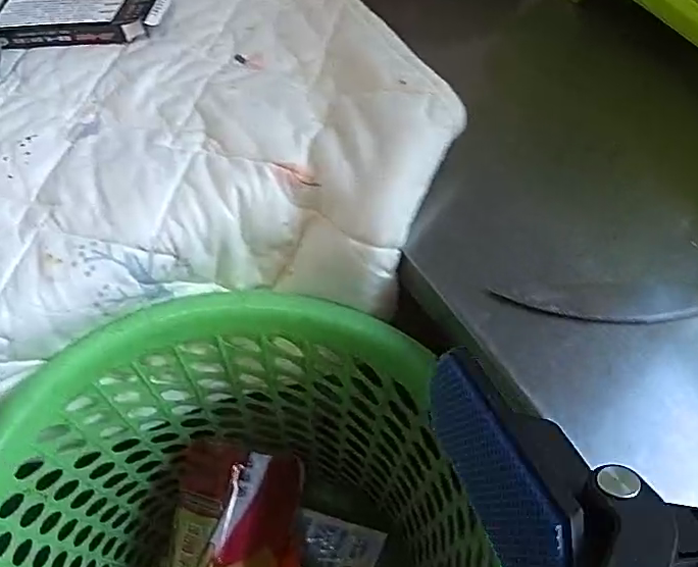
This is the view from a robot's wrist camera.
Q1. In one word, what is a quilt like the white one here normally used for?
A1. Warmth

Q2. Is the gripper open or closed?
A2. It can't be told for sure, because only one of its fingers is in view.

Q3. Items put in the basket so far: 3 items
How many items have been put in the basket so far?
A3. 3 items

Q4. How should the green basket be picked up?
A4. Hold it by its rim and keep it upright so the things inside don't fall out.

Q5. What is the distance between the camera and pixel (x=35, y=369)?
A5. 292 mm

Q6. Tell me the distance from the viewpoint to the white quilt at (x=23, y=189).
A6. 302 mm

